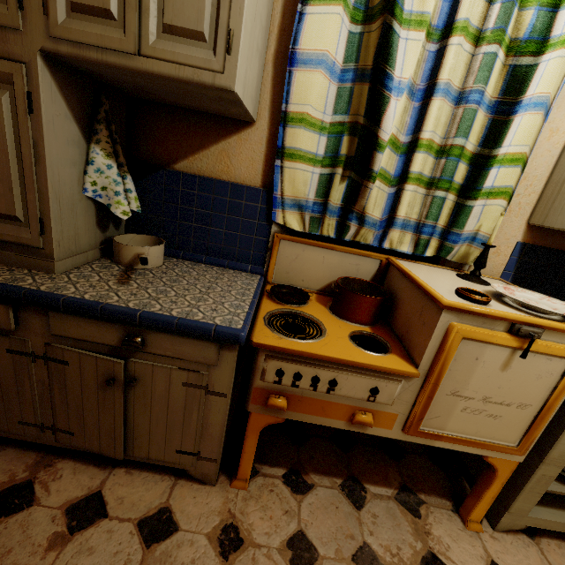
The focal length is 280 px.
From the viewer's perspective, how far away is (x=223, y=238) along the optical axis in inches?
59.7

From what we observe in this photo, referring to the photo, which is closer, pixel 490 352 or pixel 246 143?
pixel 490 352

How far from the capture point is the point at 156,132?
138 centimetres

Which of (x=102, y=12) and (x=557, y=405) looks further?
(x=557, y=405)

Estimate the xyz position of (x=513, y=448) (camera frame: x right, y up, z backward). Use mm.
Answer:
(915, -659, -1119)

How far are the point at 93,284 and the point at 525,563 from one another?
7.03 feet

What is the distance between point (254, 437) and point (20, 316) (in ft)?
3.25

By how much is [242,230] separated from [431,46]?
3.80 ft

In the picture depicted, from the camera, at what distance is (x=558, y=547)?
1303 mm

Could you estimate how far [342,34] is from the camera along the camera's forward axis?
3.89 feet

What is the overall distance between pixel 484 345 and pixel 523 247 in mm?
860

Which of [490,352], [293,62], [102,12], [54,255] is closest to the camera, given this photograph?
[102,12]

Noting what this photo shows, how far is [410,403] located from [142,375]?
1.03 metres

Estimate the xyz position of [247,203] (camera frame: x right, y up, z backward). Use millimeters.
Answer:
(-179, 406, -1450)

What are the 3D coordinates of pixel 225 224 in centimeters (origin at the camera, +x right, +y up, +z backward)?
(-30, 31, -149)

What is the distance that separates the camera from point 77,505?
1.10 metres

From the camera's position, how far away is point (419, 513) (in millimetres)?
1327

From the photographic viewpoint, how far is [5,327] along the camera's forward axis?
994 millimetres

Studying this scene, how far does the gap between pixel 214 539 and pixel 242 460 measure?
0.89ft

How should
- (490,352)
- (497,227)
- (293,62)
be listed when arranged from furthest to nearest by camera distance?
(497,227), (293,62), (490,352)

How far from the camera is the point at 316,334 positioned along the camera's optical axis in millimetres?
1161

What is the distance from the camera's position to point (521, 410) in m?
1.07
